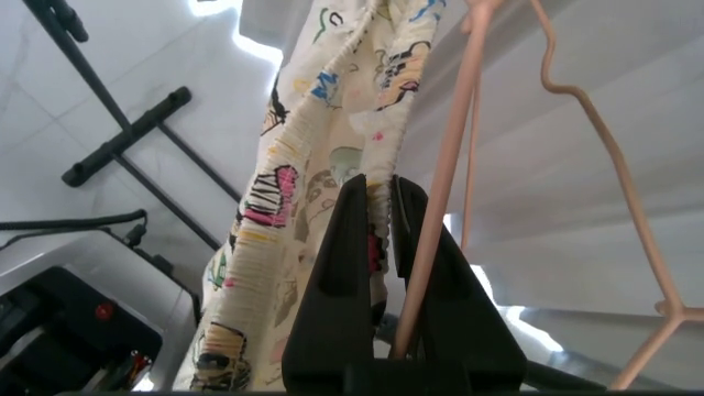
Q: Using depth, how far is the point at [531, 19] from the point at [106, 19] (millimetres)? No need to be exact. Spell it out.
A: one thousand one hundred ten millimetres
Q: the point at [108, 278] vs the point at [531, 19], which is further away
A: the point at [108, 278]
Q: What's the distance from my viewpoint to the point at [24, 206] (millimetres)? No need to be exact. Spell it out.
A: eight hundred eighty-six millimetres
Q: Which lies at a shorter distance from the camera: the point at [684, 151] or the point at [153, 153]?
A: the point at [684, 151]
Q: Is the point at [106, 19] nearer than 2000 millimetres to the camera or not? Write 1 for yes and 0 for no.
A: 1
